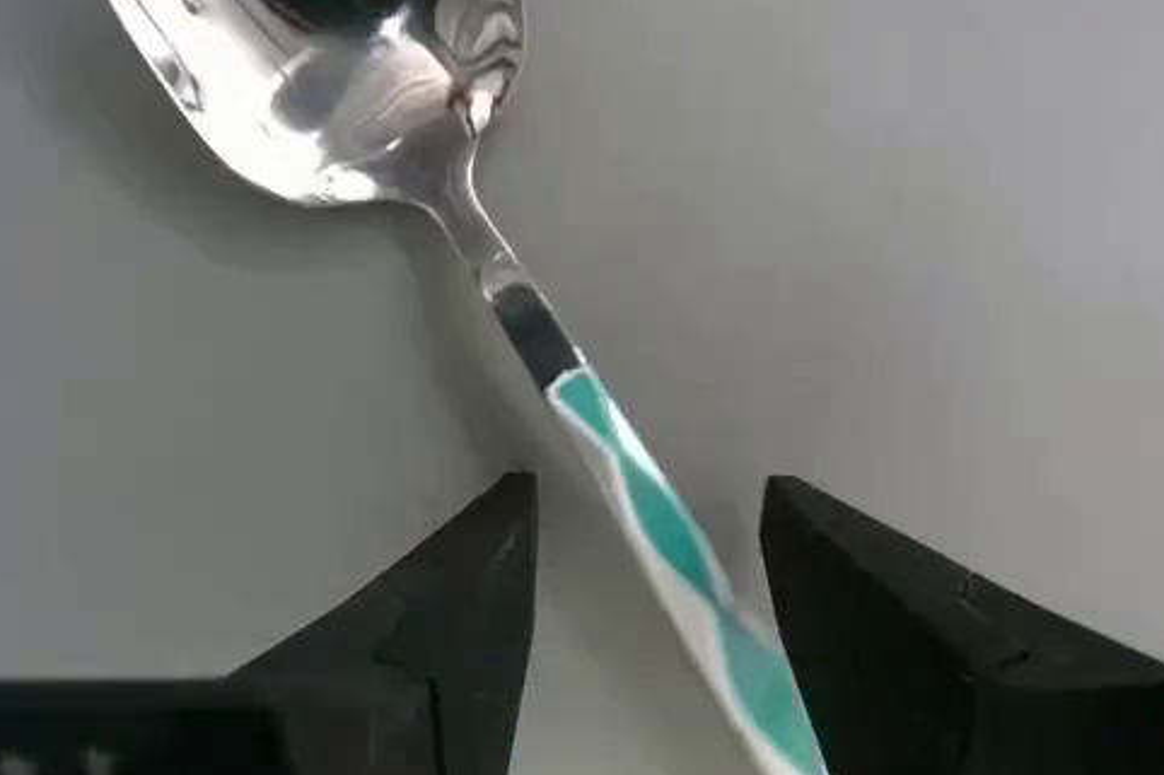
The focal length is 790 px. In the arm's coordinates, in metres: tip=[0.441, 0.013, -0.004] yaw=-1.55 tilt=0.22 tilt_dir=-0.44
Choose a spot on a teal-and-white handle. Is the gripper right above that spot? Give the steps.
Teal-and-white handle: at (624, 472)
Spot straight below the gripper: (671, 515)
Error right in the picture ~ -0.007 m
Error up in the picture ~ 0.008 m
Picture right, in the arm's axes = (cos(yaw), sin(yaw)) = (cos(-1.55), sin(-1.55)) = (0.021, -1.000)
Picture up, in the arm's axes = (-sin(yaw), cos(yaw)) = (1.000, 0.021)
Move = error right * picture right + error up * picture up = -0.007 * (0.021, -1.000) + 0.008 * (1.000, 0.021) = (0.008, 0.007) m
New position = tip + move = (0.441, 0.013) + (0.008, 0.007) = (0.449, 0.020) m
Distance to move = sqrt(0.008**2 + 0.007**2) = 0.011 m
Lined up (within 0.02 m)? 0.011 < 0.02, so yes
